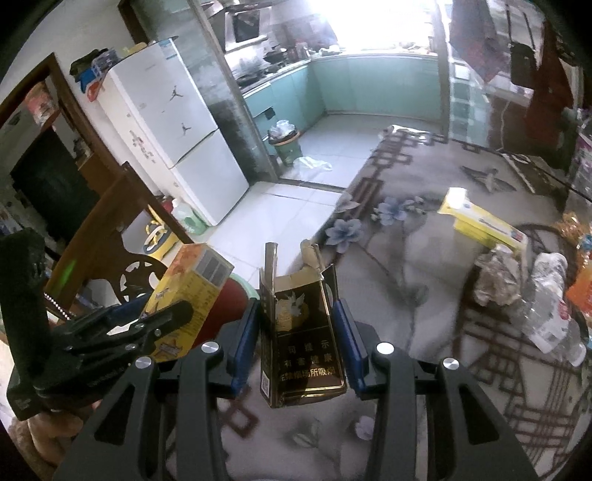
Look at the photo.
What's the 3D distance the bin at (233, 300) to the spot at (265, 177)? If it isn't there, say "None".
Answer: About 149.9 cm.
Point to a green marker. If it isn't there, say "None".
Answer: None
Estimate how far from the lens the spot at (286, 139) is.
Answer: About 171.8 cm.
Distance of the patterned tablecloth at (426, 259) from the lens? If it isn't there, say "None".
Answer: About 27.7 cm.
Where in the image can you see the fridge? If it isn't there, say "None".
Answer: (167, 148)
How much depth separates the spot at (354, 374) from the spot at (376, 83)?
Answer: About 175.1 cm.
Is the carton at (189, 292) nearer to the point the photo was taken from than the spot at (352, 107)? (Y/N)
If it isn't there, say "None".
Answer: Y.
